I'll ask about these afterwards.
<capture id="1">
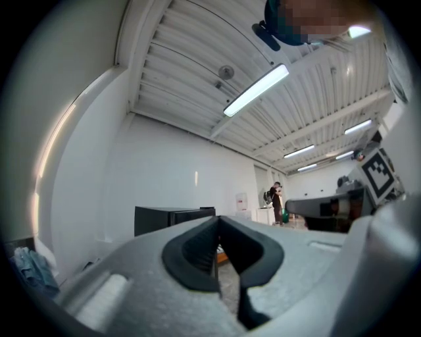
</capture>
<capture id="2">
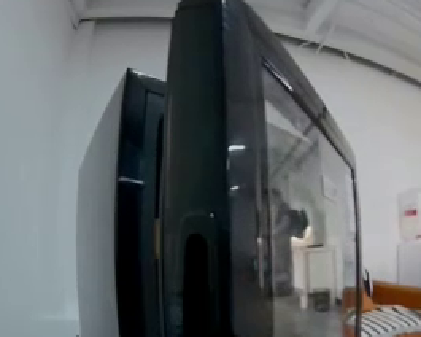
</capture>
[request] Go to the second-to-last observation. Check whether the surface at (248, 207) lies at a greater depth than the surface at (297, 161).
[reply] No.
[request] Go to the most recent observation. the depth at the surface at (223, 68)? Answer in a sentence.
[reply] The camera is 0.12 meters from the surface at (223, 68).
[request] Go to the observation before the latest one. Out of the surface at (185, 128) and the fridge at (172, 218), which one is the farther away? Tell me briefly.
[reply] The surface at (185, 128), I'd say.
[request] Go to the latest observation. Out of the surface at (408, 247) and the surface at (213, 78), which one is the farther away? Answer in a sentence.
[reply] That would be the surface at (408, 247).
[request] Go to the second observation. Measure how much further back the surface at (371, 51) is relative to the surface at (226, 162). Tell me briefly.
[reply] 2.03 meters farther.
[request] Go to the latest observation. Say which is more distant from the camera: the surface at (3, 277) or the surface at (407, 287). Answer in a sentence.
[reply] It would be the surface at (407, 287).
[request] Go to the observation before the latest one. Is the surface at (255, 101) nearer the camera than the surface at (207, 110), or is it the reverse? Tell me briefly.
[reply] the surface at (255, 101)
